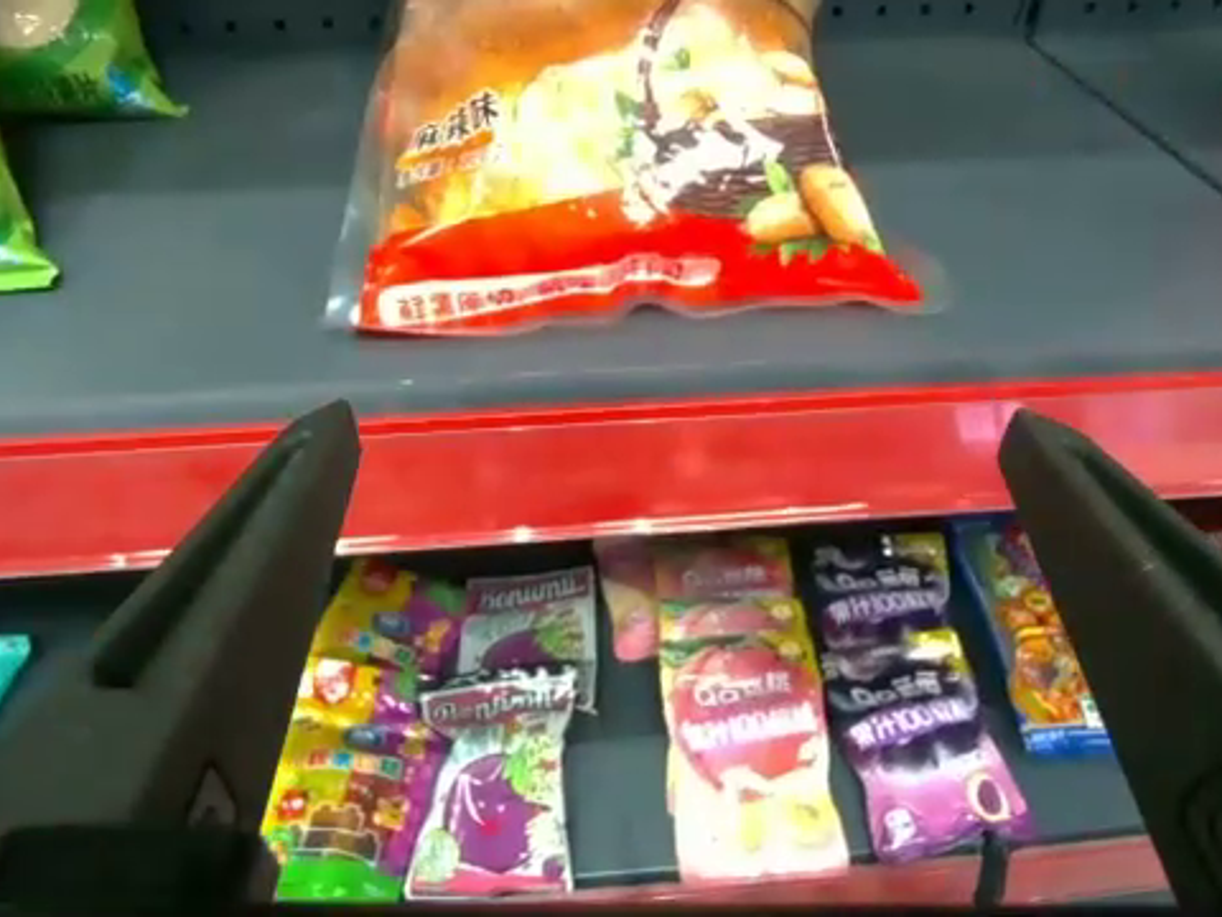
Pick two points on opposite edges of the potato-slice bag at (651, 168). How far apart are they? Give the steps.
Real size ≈ 15.7 cm
Endpoints: (357, 168), (846, 168)
Size in pixels = 846 - 357 = 489 px
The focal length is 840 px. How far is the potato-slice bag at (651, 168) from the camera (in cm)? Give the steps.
Distance from the camera = focal length · real size / size in pixels = 840 · 15.7 / 489 = 27.0 cm
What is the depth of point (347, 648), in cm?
62.3
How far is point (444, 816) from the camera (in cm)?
54.5
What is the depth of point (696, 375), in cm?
24.3
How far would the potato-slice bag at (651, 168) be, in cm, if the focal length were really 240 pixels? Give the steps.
Distance from the camera = focal length · real size / size in pixels = 240 · 15.7 / 489 = 7.7 cm
